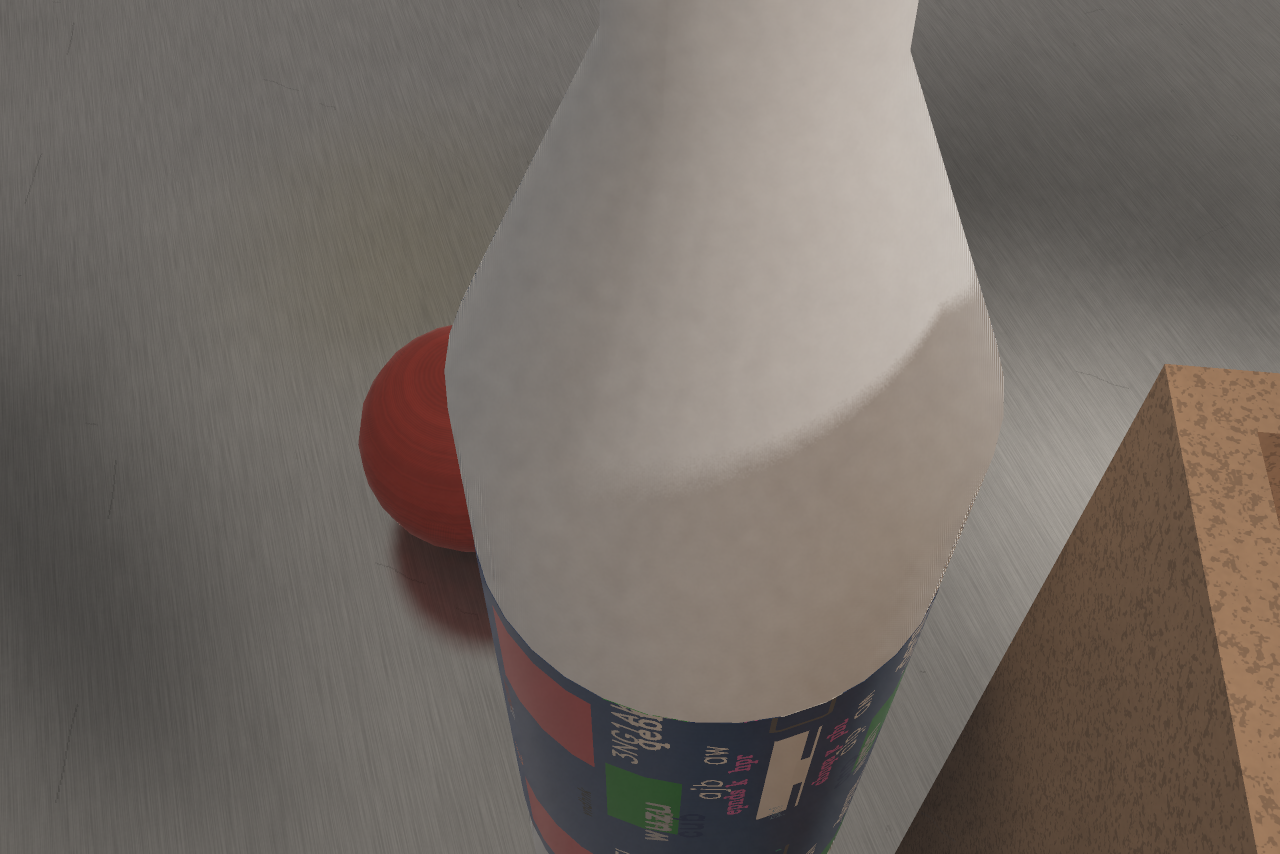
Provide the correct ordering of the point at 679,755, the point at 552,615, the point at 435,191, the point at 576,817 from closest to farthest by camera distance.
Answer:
the point at 552,615
the point at 679,755
the point at 576,817
the point at 435,191

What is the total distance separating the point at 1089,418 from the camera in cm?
39.5

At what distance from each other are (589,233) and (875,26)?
1.43 inches

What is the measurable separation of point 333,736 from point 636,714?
179mm

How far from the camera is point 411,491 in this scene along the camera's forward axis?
326mm

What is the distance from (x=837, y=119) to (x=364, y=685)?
0.857 feet

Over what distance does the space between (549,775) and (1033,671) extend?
0.097m

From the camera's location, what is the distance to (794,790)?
205 millimetres

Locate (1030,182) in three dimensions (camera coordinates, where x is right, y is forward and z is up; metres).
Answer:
(0.146, 0.460, 0.091)

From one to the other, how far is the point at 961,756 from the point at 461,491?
162 mm

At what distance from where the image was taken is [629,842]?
0.225 meters

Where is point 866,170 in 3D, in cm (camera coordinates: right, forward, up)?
(2.3, 12.3, 2.6)

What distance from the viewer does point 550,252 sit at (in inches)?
5.38

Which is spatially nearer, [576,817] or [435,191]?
[576,817]

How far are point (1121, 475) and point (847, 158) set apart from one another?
4.7cm

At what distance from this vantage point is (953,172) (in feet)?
1.520

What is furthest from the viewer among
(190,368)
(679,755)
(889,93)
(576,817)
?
(190,368)

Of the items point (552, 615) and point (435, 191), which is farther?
point (435, 191)

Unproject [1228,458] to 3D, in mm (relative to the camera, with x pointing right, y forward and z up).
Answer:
(56, 118, -3)

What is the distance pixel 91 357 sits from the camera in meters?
0.408

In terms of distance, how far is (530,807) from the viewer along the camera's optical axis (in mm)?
266

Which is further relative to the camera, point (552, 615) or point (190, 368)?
point (190, 368)

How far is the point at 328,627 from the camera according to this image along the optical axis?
13.78 inches
